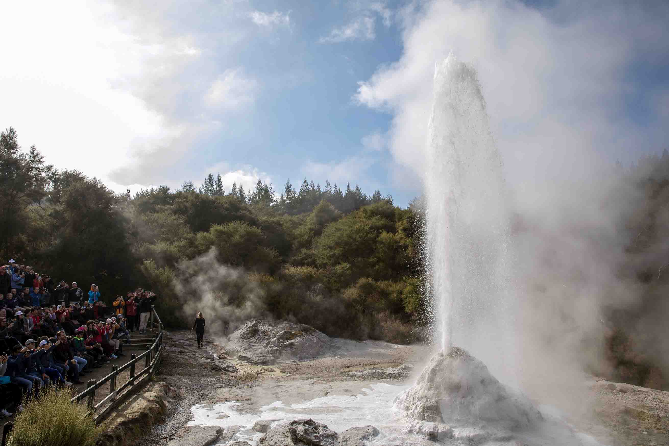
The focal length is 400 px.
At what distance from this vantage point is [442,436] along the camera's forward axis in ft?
24.2

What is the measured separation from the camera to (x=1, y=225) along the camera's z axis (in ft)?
69.5

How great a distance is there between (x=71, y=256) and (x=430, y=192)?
2052 cm

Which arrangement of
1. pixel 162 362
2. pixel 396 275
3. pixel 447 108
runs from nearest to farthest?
pixel 447 108
pixel 162 362
pixel 396 275

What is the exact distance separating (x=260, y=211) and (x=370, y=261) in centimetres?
2100

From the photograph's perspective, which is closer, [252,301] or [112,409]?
[112,409]

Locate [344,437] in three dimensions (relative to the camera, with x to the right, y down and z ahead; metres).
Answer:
(0.18, 3.92, 7.36)

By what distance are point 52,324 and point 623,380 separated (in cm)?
2052

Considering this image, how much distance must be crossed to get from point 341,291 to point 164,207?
22547 mm

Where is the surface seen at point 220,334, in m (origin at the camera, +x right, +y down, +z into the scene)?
(-5.70, 5.55, 20.14)

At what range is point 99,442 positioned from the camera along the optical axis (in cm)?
652

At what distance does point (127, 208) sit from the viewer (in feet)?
96.2

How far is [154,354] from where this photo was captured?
12.8 metres

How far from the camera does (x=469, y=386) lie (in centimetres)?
808

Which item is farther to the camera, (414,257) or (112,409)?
(414,257)

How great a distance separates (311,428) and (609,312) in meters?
16.6

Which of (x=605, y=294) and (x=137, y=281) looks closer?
(x=605, y=294)

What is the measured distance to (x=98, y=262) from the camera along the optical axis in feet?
75.7

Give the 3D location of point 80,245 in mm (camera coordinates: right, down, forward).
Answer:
(-14297, 1292, 22719)

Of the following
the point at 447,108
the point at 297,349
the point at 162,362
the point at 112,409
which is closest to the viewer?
the point at 112,409

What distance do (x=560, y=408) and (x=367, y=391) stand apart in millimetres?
4696

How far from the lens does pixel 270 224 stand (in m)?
38.2

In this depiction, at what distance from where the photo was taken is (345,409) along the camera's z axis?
928cm
